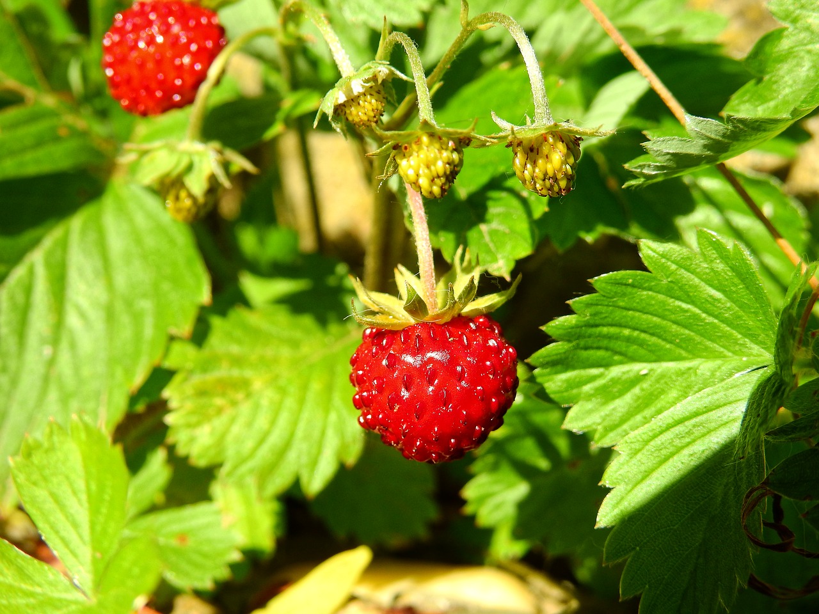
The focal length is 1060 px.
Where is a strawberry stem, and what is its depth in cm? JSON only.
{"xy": [423, 249], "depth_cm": 8.1}
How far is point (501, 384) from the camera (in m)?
0.079
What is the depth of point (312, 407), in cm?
10.8
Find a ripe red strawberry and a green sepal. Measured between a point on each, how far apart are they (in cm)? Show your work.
Ripe red strawberry: pixel (435, 385), depth ≈ 7.7 cm
Green sepal: pixel (416, 306), depth ≈ 8.3 cm
Offset in the image plane ≈ 0.6 cm
Depth offset = 8.3 − 7.7 = 0.6 cm
Total distance = √(offset in the image plane² + depth offset²) = √(0.6² + 0.6²) = 0.8 cm
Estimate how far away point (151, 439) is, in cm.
11.8
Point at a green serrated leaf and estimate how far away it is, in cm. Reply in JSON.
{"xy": [269, 399], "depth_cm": 10.8}
